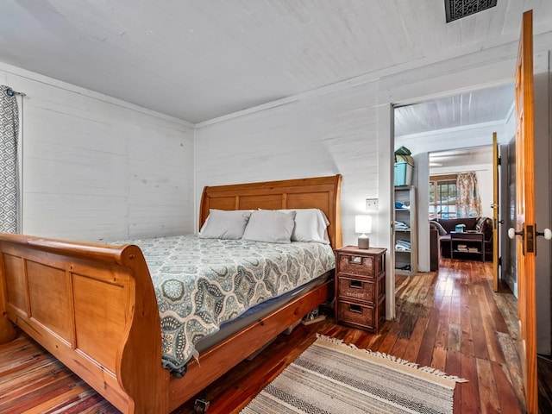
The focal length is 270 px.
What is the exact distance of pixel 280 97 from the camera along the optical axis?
344 centimetres

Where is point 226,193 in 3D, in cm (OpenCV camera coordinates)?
(-71, -19, 391)

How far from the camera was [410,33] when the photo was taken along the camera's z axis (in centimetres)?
218

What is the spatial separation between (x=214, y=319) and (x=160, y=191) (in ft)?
9.59

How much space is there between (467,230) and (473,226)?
19 centimetres

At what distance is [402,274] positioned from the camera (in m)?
4.52

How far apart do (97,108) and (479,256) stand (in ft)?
23.8

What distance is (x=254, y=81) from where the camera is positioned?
117 inches

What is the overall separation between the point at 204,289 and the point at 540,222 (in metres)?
2.48

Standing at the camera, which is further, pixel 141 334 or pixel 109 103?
pixel 109 103

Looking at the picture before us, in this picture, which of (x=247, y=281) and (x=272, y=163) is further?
(x=272, y=163)

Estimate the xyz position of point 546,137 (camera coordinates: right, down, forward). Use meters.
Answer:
(2.05, -0.53, 2.07)

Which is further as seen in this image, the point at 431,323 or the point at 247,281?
the point at 431,323

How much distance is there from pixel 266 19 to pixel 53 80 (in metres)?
2.43

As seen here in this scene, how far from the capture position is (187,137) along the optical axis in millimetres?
4285

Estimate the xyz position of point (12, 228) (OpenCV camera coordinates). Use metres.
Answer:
(-2.46, 0.21, 2.55)

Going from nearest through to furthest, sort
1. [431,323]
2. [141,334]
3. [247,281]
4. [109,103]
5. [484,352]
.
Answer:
[141,334] → [247,281] → [484,352] → [431,323] → [109,103]

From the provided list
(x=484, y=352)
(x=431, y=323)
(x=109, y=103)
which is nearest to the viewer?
(x=484, y=352)

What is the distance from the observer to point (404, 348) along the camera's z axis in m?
2.10

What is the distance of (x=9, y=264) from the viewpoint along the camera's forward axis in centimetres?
212

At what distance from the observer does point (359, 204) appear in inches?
114

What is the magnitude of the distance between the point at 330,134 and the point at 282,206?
3.36 feet

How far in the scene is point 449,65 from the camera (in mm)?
2447
